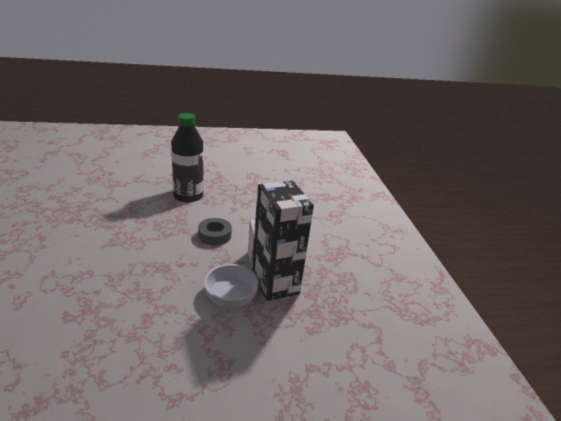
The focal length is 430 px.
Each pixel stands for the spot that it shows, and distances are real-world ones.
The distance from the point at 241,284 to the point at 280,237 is 0.125 m.
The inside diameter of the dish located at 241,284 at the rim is 0.073 m.
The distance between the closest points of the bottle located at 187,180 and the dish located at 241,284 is 0.230 m.
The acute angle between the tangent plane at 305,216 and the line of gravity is 0 degrees.
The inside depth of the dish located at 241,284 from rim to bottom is 0.020 m.
